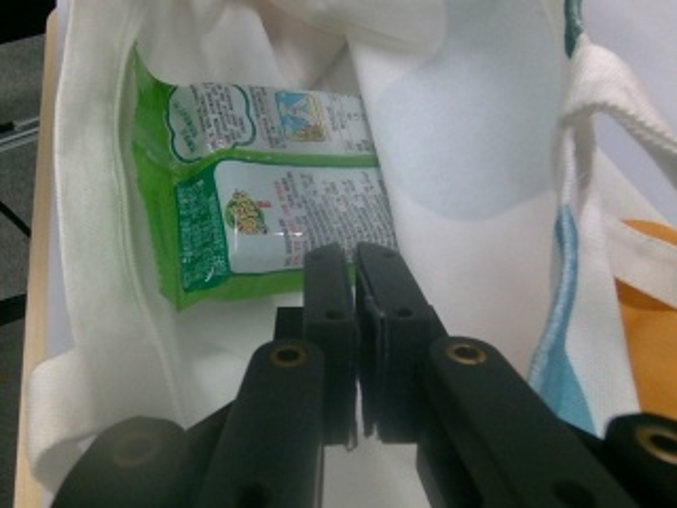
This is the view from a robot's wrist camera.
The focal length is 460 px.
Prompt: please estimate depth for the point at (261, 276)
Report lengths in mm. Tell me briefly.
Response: The point at (261, 276) is at a depth of 171 millimetres.

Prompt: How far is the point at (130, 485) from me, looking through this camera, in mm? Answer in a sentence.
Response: The camera sees the point at (130, 485) at a depth of 48 millimetres.

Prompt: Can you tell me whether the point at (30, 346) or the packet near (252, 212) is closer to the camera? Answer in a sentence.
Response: Between the point at (30, 346) and the packet near (252, 212), the lens is nearest to the packet near (252, 212).

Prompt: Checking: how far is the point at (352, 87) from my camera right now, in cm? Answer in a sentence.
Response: Looking through the camera, the point at (352, 87) is about 23.9 centimetres away.

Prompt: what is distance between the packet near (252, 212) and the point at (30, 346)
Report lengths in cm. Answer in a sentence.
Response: The real-world distance between the packet near (252, 212) and the point at (30, 346) is approximately 15.6 centimetres.

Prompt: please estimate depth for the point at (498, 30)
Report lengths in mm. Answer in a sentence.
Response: From where the picture was taken, the point at (498, 30) is about 185 millimetres away.

